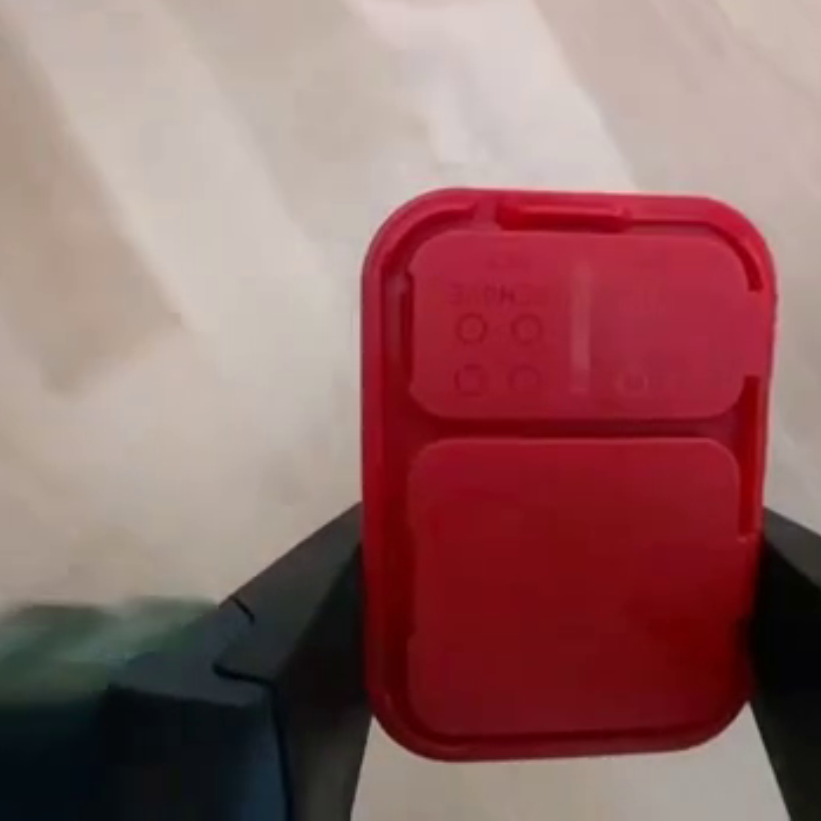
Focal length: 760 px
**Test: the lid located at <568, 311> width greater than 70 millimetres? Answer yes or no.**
no

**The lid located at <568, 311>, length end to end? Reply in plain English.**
63 millimetres, roughly.

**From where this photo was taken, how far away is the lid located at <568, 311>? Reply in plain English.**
Estimated at 81 millimetres.

